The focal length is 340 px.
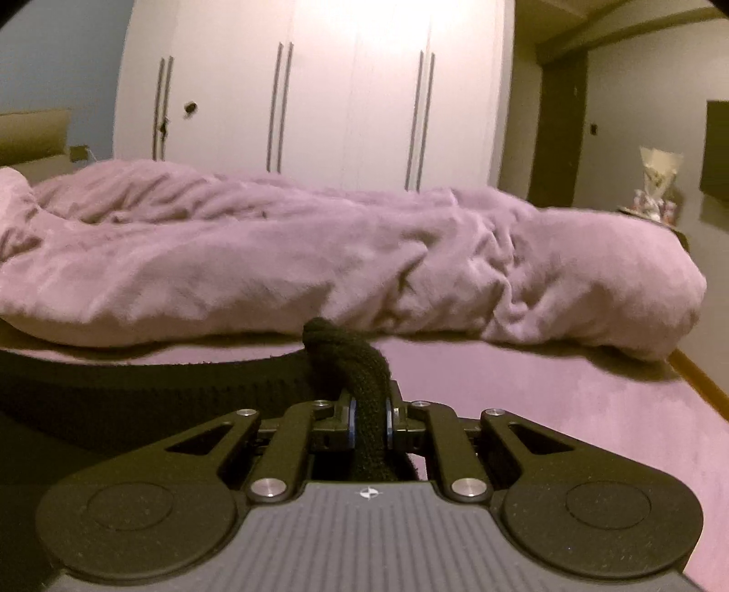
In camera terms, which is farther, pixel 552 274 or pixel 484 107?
pixel 484 107

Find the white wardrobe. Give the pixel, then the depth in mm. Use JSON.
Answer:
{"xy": [318, 91], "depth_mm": 1570}

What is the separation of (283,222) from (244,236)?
0.051 m

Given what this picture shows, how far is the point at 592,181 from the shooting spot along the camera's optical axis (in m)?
2.104

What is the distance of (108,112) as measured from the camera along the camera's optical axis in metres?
1.451

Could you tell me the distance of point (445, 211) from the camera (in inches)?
16.52

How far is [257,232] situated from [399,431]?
0.323 m

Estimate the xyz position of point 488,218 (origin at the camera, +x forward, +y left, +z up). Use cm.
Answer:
(44.0, -16.5, 12.4)

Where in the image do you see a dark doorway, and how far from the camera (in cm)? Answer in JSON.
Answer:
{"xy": [557, 127], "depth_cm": 256.9}

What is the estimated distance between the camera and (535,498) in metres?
0.050

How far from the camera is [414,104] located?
5.251 ft

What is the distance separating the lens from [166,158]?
1680mm

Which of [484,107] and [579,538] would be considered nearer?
[579,538]

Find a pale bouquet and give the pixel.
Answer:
(659,181)

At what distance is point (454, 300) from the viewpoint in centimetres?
37.2

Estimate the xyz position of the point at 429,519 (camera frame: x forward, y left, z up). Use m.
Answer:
(0.049, -0.010, -0.036)

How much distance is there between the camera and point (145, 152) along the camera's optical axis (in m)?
1.654

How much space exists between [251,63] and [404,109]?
92.9 cm

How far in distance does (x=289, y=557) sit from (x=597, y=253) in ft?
1.337
